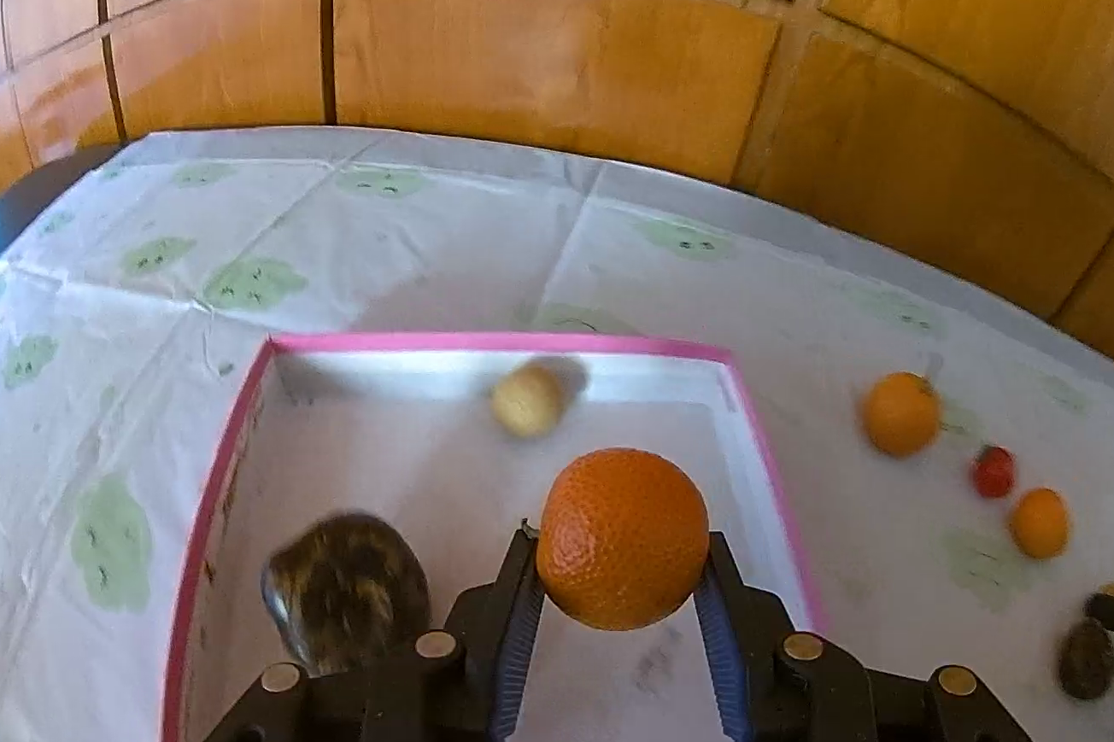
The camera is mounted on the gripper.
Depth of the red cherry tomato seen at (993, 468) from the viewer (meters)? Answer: 0.223
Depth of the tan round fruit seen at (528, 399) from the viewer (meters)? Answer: 0.180
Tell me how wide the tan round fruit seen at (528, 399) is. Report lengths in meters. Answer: 0.026
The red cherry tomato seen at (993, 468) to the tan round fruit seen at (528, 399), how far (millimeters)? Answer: 236
